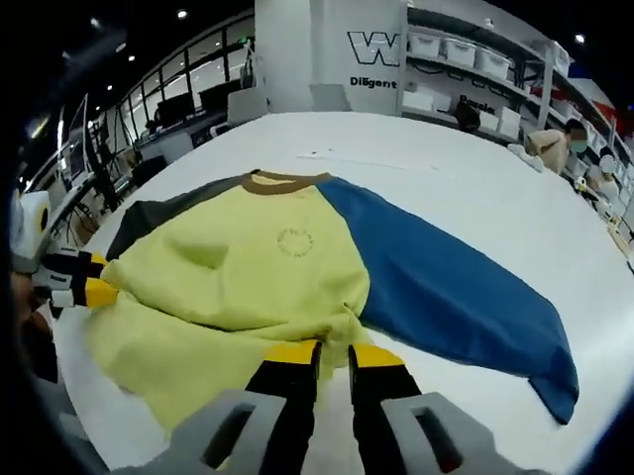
> What's the distance from my viewpoint to the blue sleeve at (x=456, y=287)?
1. 33 millimetres 2. 151 millimetres 3. 71 millimetres 4. 322 millimetres
2. 151 millimetres
> Verify: the point at (x=337, y=345) has smaller depth from the camera than the white table at (x=446, y=178).
1. Yes 2. No
1. Yes
> Compute the depth of the brown collar at (x=282, y=180) in camera coordinates.
1. 155 millimetres 2. 284 millimetres
2. 284 millimetres
